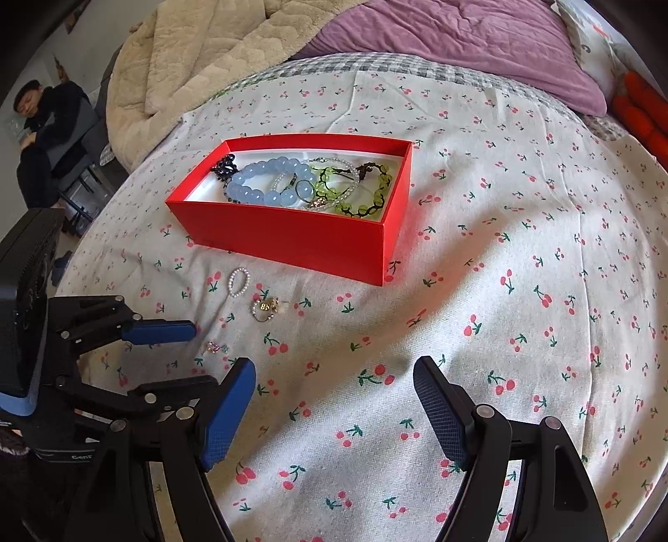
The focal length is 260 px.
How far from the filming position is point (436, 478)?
10.2 cm

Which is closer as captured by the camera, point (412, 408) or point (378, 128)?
point (412, 408)

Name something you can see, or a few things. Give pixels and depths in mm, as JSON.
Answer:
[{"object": "box", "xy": [292, 238], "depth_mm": 154}]

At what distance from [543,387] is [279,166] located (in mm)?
244

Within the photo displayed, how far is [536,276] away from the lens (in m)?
0.146

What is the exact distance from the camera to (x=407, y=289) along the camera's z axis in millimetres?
159

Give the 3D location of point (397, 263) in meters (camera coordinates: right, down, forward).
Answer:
(0.043, -0.020, 0.171)

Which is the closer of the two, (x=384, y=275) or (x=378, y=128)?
(x=384, y=275)

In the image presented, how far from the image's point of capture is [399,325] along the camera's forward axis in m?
0.144

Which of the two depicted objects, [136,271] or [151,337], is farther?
[136,271]

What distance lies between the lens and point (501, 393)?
0.116 metres

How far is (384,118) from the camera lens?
0.270 metres

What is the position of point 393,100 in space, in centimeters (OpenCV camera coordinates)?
(8.2, -26.8, 27.7)

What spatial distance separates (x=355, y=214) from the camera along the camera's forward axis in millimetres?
152

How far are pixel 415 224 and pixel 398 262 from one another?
37mm

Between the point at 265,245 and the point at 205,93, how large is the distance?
0.539 m

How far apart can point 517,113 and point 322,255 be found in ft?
1.146

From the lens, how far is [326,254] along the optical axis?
0.515 ft
